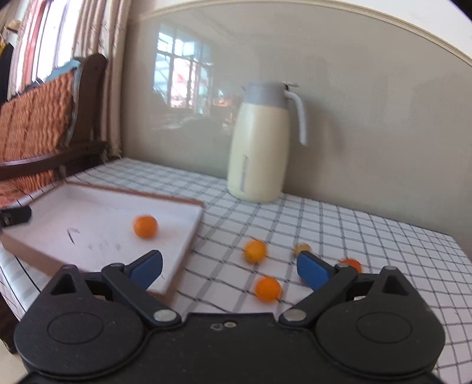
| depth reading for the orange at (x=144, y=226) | 320 millimeters |
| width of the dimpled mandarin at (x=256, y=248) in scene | 32 millimeters |
